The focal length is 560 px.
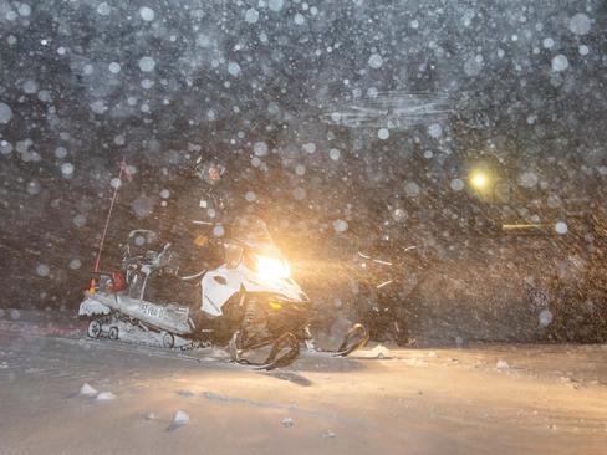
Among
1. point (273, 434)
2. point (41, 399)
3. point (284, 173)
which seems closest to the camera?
point (273, 434)

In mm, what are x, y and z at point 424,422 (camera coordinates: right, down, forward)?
(717, 1149, 3270)

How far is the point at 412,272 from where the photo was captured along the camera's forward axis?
1335 centimetres

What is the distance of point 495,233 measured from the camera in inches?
521

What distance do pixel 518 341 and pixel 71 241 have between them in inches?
454

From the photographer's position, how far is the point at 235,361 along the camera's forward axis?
610cm

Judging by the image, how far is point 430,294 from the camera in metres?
12.8

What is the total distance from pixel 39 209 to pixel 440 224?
1051cm

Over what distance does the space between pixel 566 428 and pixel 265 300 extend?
357 centimetres

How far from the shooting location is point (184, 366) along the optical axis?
5.44 metres

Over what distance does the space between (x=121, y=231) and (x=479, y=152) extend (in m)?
9.69

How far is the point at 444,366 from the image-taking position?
22.7 feet

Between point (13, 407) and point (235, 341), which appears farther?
point (235, 341)

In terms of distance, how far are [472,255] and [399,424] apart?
36.1 ft

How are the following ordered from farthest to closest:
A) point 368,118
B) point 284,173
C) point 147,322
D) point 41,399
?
point 284,173
point 368,118
point 147,322
point 41,399

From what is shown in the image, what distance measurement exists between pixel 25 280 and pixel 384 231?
937 cm

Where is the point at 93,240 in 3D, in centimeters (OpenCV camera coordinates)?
(-560, 35, 1533)

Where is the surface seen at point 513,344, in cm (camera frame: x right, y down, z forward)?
(397, 222, 1038)

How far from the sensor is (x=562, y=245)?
12446 millimetres

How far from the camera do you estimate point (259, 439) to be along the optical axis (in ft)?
8.73

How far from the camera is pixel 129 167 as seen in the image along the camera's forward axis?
14273mm

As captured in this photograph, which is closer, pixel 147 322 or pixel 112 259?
pixel 147 322

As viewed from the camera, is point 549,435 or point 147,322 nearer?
point 549,435
